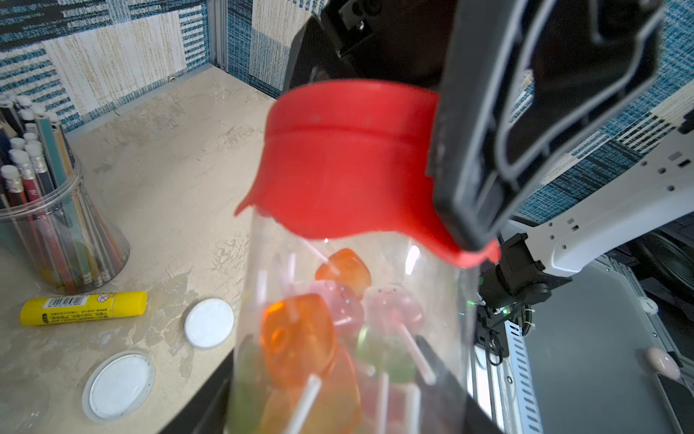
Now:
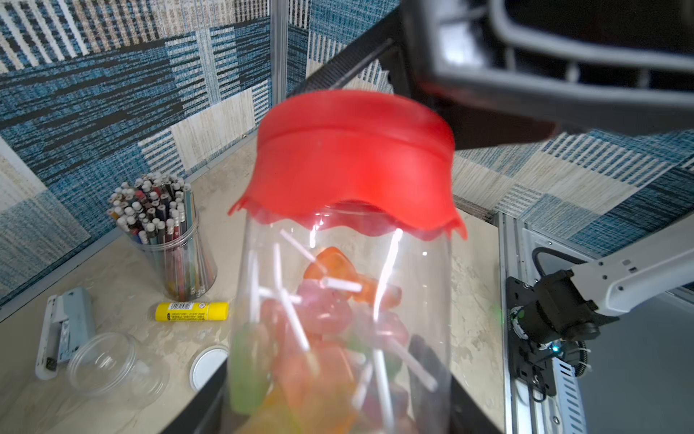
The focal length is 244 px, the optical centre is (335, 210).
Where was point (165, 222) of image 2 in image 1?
[2, 172]
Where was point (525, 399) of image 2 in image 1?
[483, 363]
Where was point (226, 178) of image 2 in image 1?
[142, 128]
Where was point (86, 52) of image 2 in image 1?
out of view
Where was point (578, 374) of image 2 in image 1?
[524, 333]
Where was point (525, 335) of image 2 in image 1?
[483, 302]
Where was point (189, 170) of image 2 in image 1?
[87, 115]
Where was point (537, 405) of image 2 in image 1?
[493, 368]
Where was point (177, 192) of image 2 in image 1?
[28, 124]
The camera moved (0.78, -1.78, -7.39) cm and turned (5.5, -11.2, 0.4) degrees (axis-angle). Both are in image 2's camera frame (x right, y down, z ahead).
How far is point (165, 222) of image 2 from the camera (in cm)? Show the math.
Same point in image 1: (2, 172)
Lens distortion: small
Corrected for the turn = (2, 172) rotated by (-5.5, 11.2, -0.4) degrees = (113, 203)
Disparity in x = 113 − 165 = -52 px
Pixels from centre = 113 − 335 = -222 px
Depth = (focal length × move right − pixels from centre × move ahead) ÷ disparity = (244 × 0.78 − (-222) × (-7.39)) ÷ (-52) = (190.32 − 1640.58) ÷ (-52) = -1450.26 ÷ (-52) = 27.9 cm
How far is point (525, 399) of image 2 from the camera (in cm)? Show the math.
Same point in image 1: (483, 363)
Lens distortion: small, but non-square pixels can throw off triangulation
Depth by eye ≈ 38.5 cm
